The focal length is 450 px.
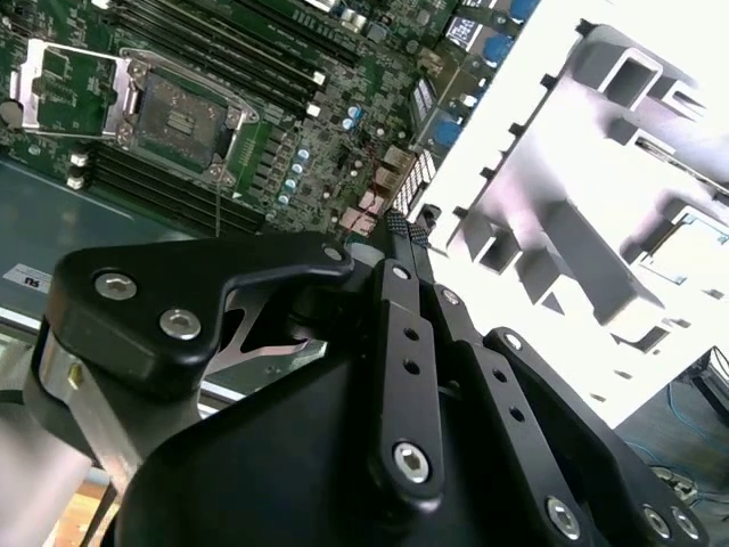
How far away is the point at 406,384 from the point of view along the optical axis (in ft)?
0.255

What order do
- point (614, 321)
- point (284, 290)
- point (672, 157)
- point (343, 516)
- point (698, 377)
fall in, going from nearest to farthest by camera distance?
1. point (343, 516)
2. point (284, 290)
3. point (614, 321)
4. point (672, 157)
5. point (698, 377)

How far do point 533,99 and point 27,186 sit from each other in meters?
0.391

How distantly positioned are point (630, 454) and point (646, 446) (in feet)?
6.798

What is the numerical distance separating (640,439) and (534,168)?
1819 millimetres

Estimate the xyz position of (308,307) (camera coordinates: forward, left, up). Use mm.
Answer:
(107, 13, -8)

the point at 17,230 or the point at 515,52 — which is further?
the point at 17,230

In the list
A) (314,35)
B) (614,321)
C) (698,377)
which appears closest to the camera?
(614,321)

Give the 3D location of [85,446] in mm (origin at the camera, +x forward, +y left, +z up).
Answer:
(81, 50, -32)

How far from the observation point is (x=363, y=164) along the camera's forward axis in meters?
0.345

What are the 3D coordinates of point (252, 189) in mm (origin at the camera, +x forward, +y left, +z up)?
(356, 87, 64)

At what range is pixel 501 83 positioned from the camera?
0.574ft

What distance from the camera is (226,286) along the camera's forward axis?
0.280ft

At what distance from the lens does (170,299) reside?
3.01 inches

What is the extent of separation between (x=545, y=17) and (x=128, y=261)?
16.3cm

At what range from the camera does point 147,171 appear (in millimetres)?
355

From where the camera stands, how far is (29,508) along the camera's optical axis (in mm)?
373

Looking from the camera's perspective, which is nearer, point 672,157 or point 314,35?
point 314,35

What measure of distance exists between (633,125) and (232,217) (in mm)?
313

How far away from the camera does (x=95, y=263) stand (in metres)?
0.076

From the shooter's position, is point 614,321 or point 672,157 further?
point 672,157

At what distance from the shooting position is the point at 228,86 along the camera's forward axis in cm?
32.0

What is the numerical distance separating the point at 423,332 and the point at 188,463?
5.5 cm
